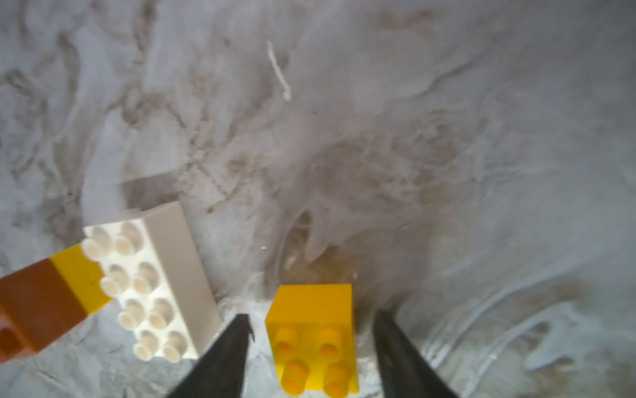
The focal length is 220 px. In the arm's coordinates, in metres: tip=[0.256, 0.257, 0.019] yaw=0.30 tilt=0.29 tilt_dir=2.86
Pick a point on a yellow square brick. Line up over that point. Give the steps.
Yellow square brick: at (311, 348)
Spot straight below the gripper: (314, 325)
Gap right in the image ≈ 0.002 m
Gap up in the image ≈ 0.002 m
Image right, in the arm's axes = (cos(yaw), sin(yaw)) = (cos(0.30), sin(0.30)) = (0.955, 0.296)
Image up, in the arm's axes = (-sin(yaw), cos(yaw)) = (-0.296, 0.955)
Move = gap right × image right + gap up × image up = 0.002 × (0.955, 0.296) + 0.002 × (-0.296, 0.955) = (0.001, 0.003) m
Goal = tip + move = (0.256, 0.257) + (0.001, 0.003) = (0.257, 0.260) m
Distance to move = √(0.001² + 0.003²) = 0.003 m
Lined up already (within 0.02 m)? 0.003 < 0.02, so yes
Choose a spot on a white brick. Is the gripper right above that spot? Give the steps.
White brick: at (154, 293)
Spot straight below the gripper: (314, 325)
Gap right in the image ≈ -0.065 m
Gap up in the image ≈ 0.013 m
Image right, in the arm's axes = (cos(yaw), sin(yaw)) = (cos(0.30), sin(0.30)) = (0.955, 0.296)
Image up, in the arm's axes = (-sin(yaw), cos(yaw)) = (-0.296, 0.955)
Move = gap right × image right + gap up × image up = -0.065 × (0.955, 0.296) + 0.013 × (-0.296, 0.955) = (-0.066, -0.007) m
Goal = tip + move = (0.256, 0.257) + (-0.066, -0.007) = (0.190, 0.250) m
Distance to move = √((-0.066)² + (-0.007)²) = 0.066 m
Lined up (within 0.02 m)? 0.066 ≥ 0.02, so no
